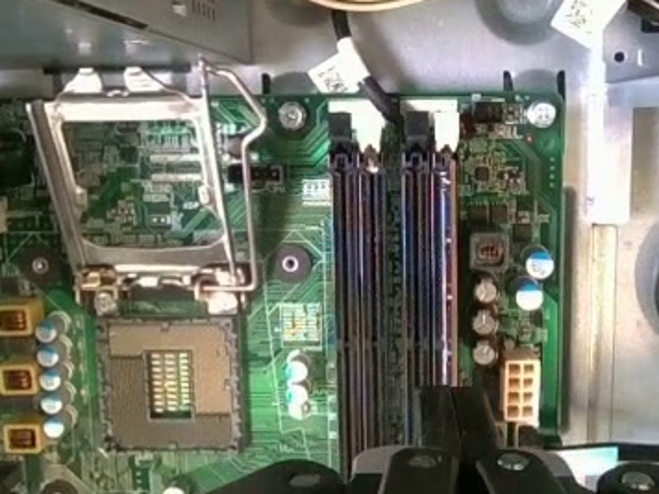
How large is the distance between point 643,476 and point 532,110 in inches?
4.80

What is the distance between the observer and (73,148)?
8.49 inches

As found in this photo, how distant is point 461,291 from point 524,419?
4.2 cm

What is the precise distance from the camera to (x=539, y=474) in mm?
117

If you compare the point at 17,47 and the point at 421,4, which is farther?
the point at 421,4

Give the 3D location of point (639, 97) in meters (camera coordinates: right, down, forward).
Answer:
(0.078, -0.038, 0.175)

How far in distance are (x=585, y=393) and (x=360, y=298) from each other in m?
0.082

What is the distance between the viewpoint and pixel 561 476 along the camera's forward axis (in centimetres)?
11.7

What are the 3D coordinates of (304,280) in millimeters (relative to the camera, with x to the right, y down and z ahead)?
(-7, 10, 221)

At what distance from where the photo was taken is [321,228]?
218 millimetres

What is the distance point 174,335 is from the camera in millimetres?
225

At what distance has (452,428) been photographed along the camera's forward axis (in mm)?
141

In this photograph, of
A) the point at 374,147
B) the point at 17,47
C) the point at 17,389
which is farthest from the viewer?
the point at 17,389

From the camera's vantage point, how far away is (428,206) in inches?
8.15

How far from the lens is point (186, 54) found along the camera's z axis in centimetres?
17.1

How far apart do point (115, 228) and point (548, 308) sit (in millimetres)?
131

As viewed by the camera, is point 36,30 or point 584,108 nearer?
point 36,30

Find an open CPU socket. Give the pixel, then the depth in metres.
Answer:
(126, 391), 0.230 metres
